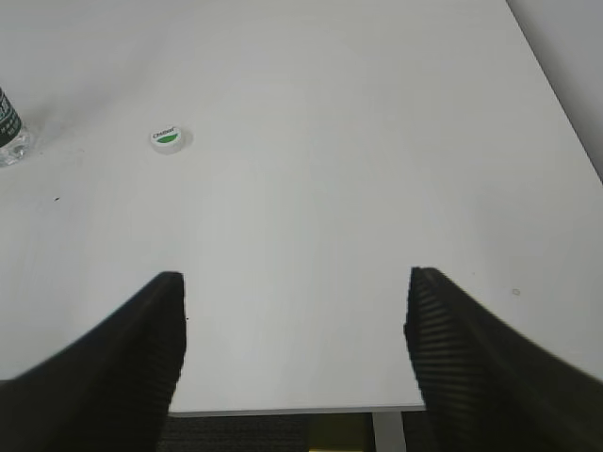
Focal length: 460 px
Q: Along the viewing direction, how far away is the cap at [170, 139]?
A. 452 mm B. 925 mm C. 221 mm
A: A.
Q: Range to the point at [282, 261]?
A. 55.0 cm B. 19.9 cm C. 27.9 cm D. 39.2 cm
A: D.
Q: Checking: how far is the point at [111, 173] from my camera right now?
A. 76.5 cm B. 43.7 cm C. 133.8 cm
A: B.
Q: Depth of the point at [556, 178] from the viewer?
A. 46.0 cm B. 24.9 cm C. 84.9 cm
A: A.
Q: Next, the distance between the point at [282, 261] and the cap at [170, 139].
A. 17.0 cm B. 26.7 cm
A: A.
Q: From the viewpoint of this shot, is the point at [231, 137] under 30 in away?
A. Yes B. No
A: A.
